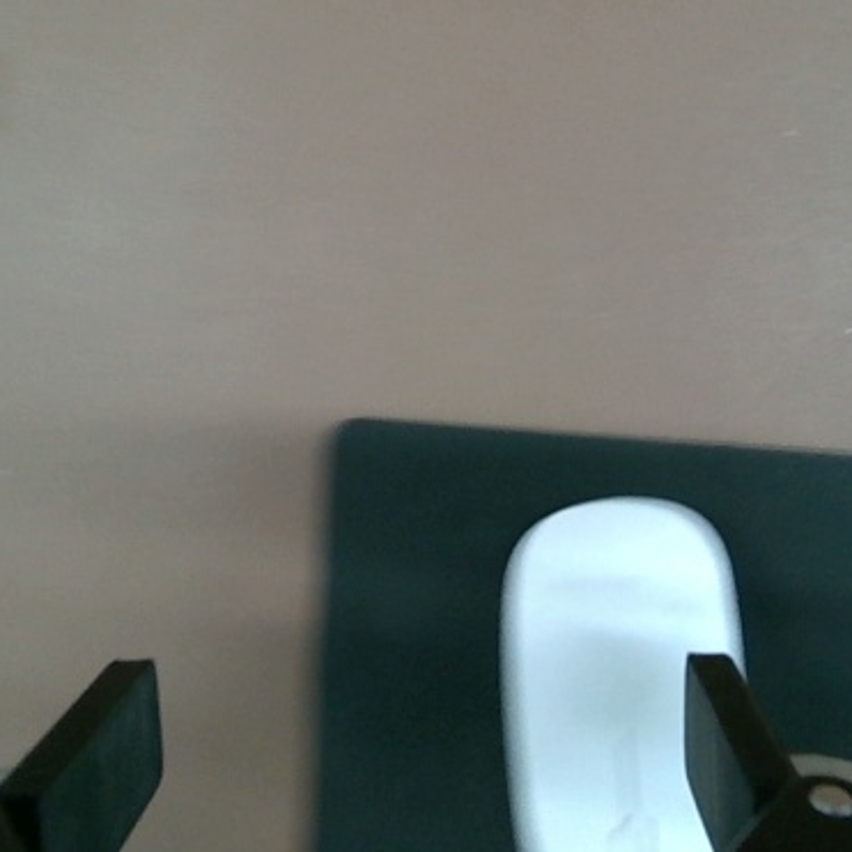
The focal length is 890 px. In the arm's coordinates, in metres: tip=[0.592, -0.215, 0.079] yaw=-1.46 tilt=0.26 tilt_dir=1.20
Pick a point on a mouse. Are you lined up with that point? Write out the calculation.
Mouse: pixel (621, 584)
Spot straight below the gripper: (514, 570)
Offset right in the picture ≈ 0.029 m
Offset up in the picture ≈ -0.003 m
Picture right, in the arm's axes = (cos(yaw), sin(yaw)) = (cos(-1.46), sin(-1.46)) = (0.111, -0.994)
Picture up, in the arm's axes = (-sin(yaw), cos(yaw)) = (0.994, 0.111)
Move = offset right * picture right + offset up * picture up = 0.029 * (0.111, -0.994) + (-0.003) * (0.994, 0.111) = (0.000, -0.029) m
Target = tip + move = (0.592, -0.215) + (0.000, -0.029) = (0.592, -0.244) m
Distance to move = sqrt(0.000^2 + (-0.029)^2) = 0.029 m
Lined up (within 0.02 m)? 0.029 >= 0.02, so no
